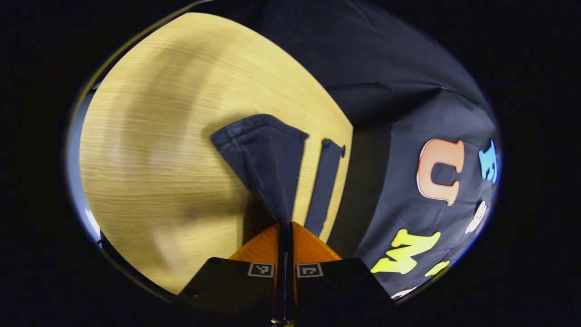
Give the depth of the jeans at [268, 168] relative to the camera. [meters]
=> about 0.172 meters
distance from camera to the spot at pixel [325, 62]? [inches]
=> about 17.1 inches
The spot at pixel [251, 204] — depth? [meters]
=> about 0.178 meters
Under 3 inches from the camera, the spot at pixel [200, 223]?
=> nope
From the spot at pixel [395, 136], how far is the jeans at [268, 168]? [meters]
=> about 0.559 meters
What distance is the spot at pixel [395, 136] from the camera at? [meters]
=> about 0.465 meters
